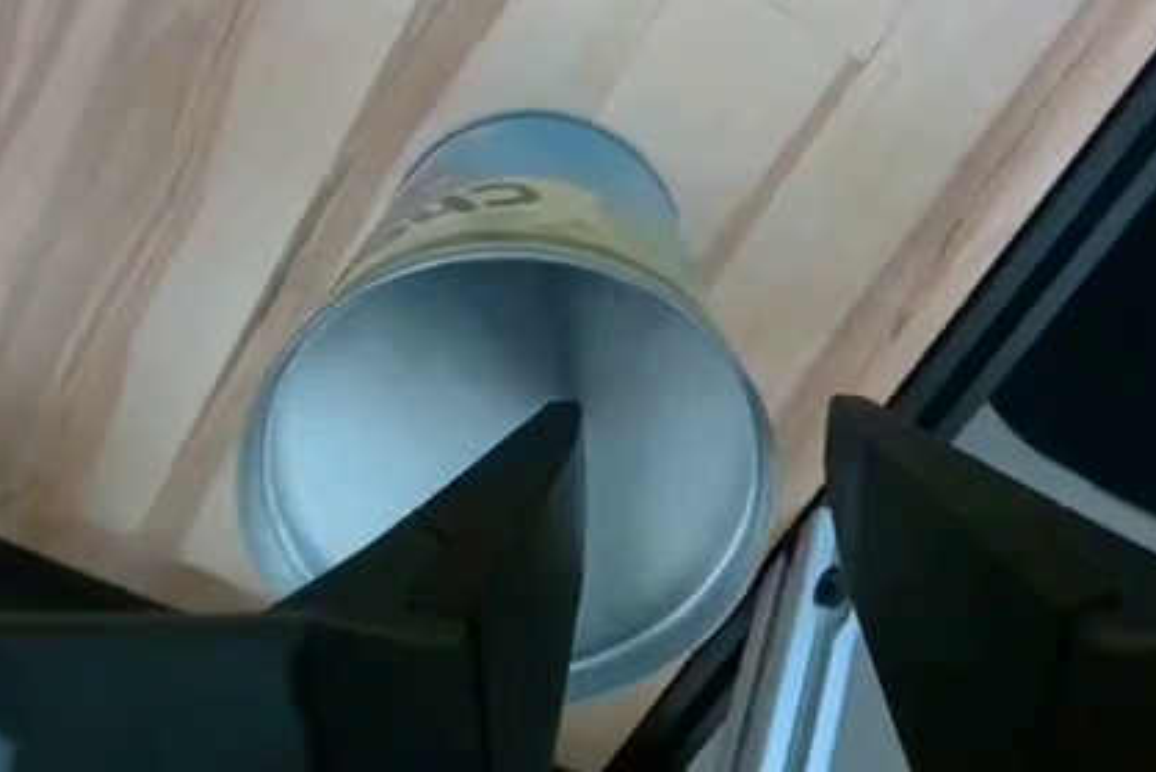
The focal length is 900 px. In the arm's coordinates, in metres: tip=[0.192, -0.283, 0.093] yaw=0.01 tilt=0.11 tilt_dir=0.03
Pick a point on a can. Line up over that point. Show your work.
Can: pixel (513, 302)
Going straight down, the gripper lands at: (701, 427)
Offset right in the picture ≈ -0.023 m
Offset up in the picture ≈ 0.017 m
Picture right, in the arm's axes = (cos(yaw), sin(yaw)) = (cos(0.01), sin(0.01)) = (1.000, 0.010)
Picture up, in the arm's axes = (-sin(yaw), cos(yaw)) = (-0.010, 1.000)
Move = offset right × picture right + offset up × picture up = -0.023 × (1.000, 0.010) + 0.017 × (-0.010, 1.000) = (-0.023, 0.017) m
New position = tip + move = (0.192, -0.283) + (-0.023, 0.017) = (0.169, -0.266) m
Distance to move = √((-0.023)² + 0.017²) = 0.029 m
Already lined up (within 0.02 m)? 0.029 ≥ 0.02, so no
